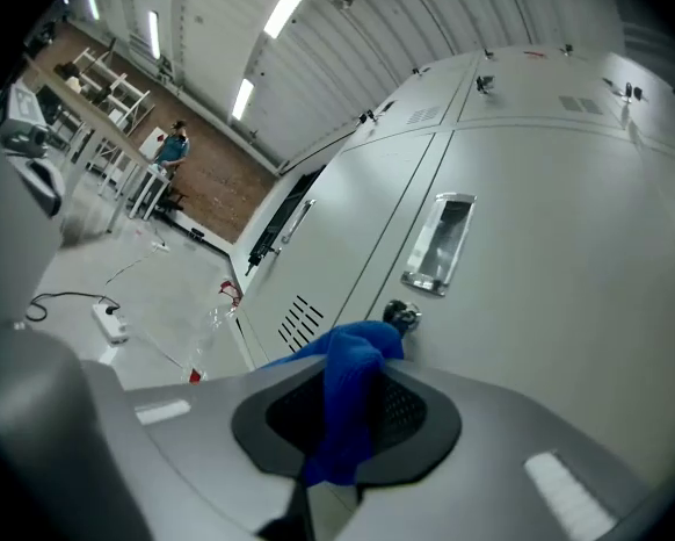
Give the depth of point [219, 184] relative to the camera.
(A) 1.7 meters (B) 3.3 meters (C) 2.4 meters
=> (B)
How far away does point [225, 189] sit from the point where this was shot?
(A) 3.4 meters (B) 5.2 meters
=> (A)
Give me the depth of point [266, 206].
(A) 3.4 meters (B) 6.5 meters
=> (A)
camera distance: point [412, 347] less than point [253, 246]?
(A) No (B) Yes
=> (B)
